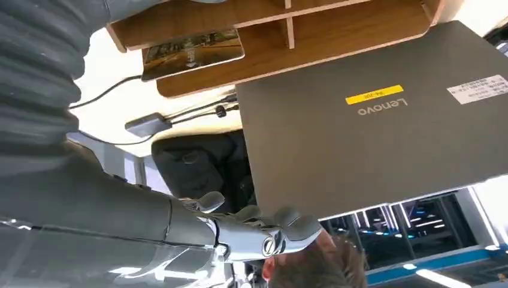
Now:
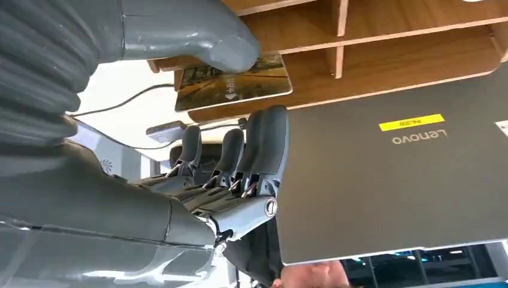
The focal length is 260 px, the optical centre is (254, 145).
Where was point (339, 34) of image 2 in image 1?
[287, 6]
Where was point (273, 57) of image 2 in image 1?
[229, 31]
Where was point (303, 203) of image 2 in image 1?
[279, 176]
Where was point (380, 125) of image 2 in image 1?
[346, 99]
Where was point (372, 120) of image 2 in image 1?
[336, 93]
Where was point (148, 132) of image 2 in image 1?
[127, 126]
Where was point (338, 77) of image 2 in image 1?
[292, 48]
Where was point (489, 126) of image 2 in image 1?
[442, 92]
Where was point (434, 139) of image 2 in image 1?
[395, 108]
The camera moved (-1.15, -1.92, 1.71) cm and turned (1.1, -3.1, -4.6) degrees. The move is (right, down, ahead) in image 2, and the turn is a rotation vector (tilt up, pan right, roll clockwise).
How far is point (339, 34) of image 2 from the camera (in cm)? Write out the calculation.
Same point in image 1: (287, 6)
Lens distortion: small
With the camera's turn undone = (287, 6) rotated by (-1.1, 3.1, 4.6) degrees = (312, 15)
Parallax in x = 312 - 339 = -27 px
Pixels from centre = 312 - 254 = 58 px
Depth = (focal length · move right - pixels from centre · move ahead) / parallax = (260 · (-1.15) - 58 · 1.71) / (-27) = (-299 - 99.18) / (-27) = -398.18 / (-27) = 14.7 cm
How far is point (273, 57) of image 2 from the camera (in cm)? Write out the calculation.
Same point in image 1: (229, 31)
Lens distortion: small
With the camera's turn undone = (229, 31) rotated by (-1.1, 3.1, 4.6) degrees = (252, 36)
Parallax in x = 252 - 273 = -21 px
Pixels from centre = 252 - 254 = -2 px
Depth = (focal length · move right - pixels from centre · move ahead) / parallax = (260 · (-1.15) - (-2) · 1.71) / (-21) = (-299 - (-3.42)) / (-21) = -295.58 / (-21) = 14.1 cm
